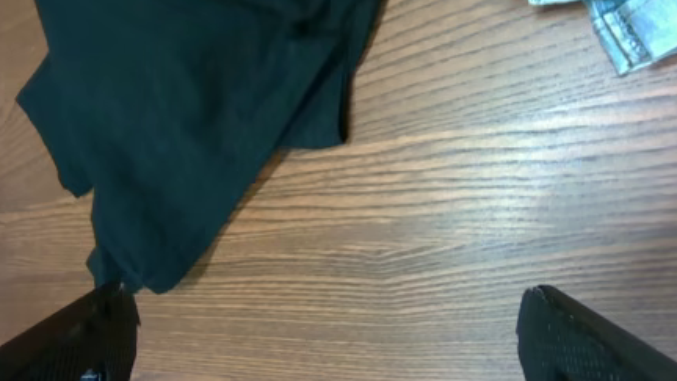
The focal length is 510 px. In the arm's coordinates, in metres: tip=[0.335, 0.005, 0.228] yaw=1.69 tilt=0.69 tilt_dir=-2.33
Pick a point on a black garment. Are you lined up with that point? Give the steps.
Black garment: at (207, 25)
Where the gripper would land, going straight down: (513, 213)
Gap right in the picture ~ -0.222 m
Gap up in the picture ~ 0.136 m
Picture right, in the arm's axes = (cos(yaw), sin(yaw)) = (cos(1.69), sin(1.69)) = (-0.119, 0.993)
Picture up, in the arm's axes = (-sin(yaw), cos(yaw)) = (-0.993, -0.119)
Move = gap right * picture right + gap up * picture up = -0.222 * (-0.119, 0.993) + 0.136 * (-0.993, -0.119) = (-0.109, -0.237) m
New position = tip + move = (0.335, 0.005) + (-0.109, -0.237) = (0.226, -0.232) m
Distance to move = sqrt((-0.109)**2 + (-0.237)**2) = 0.261 m
Lined up (within 0.02 m)? 0.261 >= 0.02, so no
